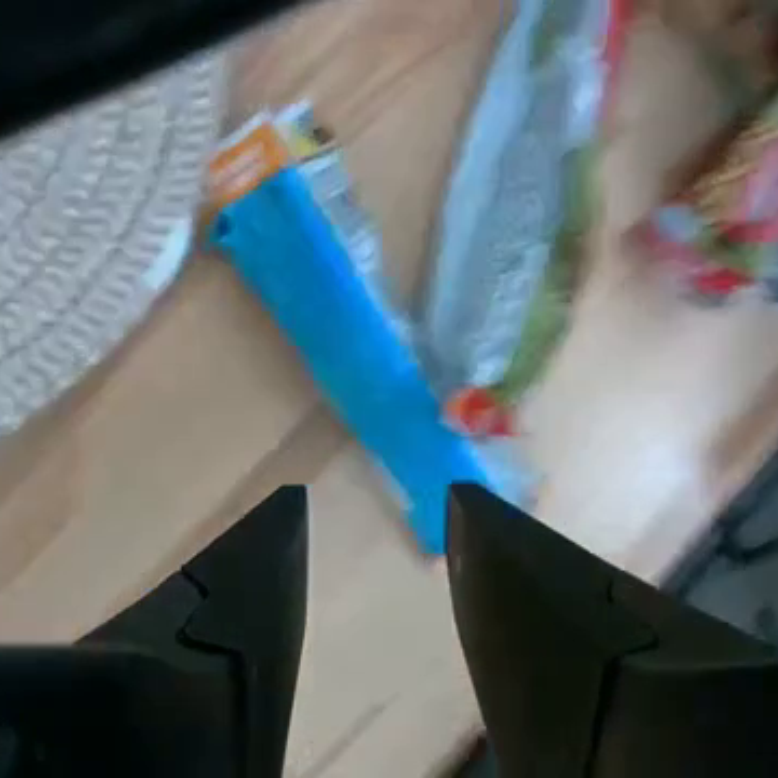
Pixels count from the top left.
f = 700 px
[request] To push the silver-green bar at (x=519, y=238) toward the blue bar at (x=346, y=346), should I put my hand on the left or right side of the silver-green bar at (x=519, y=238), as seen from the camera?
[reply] right
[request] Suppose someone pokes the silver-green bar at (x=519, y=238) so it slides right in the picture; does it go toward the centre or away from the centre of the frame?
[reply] away from the centre
